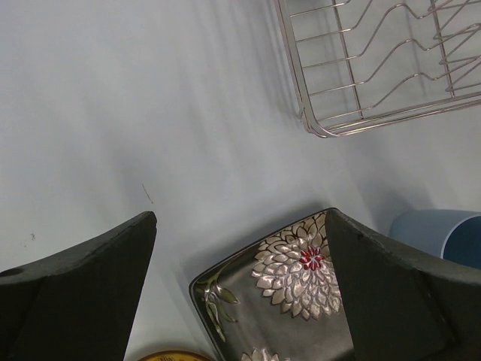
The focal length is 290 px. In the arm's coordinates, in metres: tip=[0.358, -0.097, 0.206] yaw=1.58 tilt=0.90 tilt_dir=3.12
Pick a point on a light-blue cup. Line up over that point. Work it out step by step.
Light-blue cup: at (445, 233)
Spot straight below the gripper: (235, 201)
Offset right in the picture ≈ 0.181 m
Offset up in the picture ≈ -0.027 m
Picture right, in the arm's axes = (cos(yaw), sin(yaw)) = (cos(1.58), sin(1.58)) = (-0.009, 1.000)
Picture up, in the arm's axes = (-sin(yaw), cos(yaw)) = (-1.000, -0.009)
Move = offset right × picture right + offset up × picture up = 0.181 × (-0.009, 1.000) + (-0.027) × (-1.000, -0.009) = (0.025, 0.181) m
New position = tip + move = (0.358, -0.097) + (0.025, 0.181) = (0.383, 0.084) m
Distance to move = √(0.025² + 0.181²) = 0.183 m
Lined up already (within 0.02 m)? 0.183 ≥ 0.02, so no
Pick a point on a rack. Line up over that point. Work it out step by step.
Rack: at (374, 63)
Spot straight below the gripper: (235, 201)
Offset right in the picture ≈ 0.166 m
Offset up in the picture ≈ 0.160 m
Picture right, in the arm's axes = (cos(yaw), sin(yaw)) = (cos(1.58), sin(1.58)) = (-0.009, 1.000)
Picture up, in the arm's axes = (-sin(yaw), cos(yaw)) = (-1.000, -0.009)
Move = offset right × picture right + offset up × picture up = 0.166 × (-0.009, 1.000) + 0.160 × (-1.000, -0.009) = (-0.161, 0.165) m
New position = tip + move = (0.358, -0.097) + (-0.161, 0.165) = (0.197, 0.068) m
Distance to move = √((-0.161)² + 0.165²) = 0.231 m
Lined up already (within 0.02 m)? 0.231 ≥ 0.02, so no
